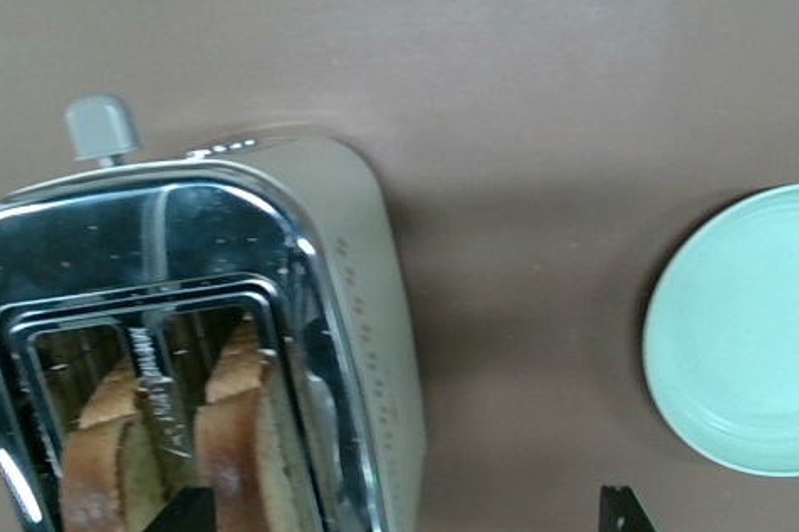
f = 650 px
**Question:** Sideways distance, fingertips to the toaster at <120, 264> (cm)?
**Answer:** From here, 11.2 centimeters to the left.

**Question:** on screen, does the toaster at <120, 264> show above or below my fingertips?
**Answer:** In the picture, the toaster at <120, 264> is above the fingertips.

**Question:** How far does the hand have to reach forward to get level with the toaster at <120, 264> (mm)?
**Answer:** The toaster at <120, 264> is 78 millimeters ahead.

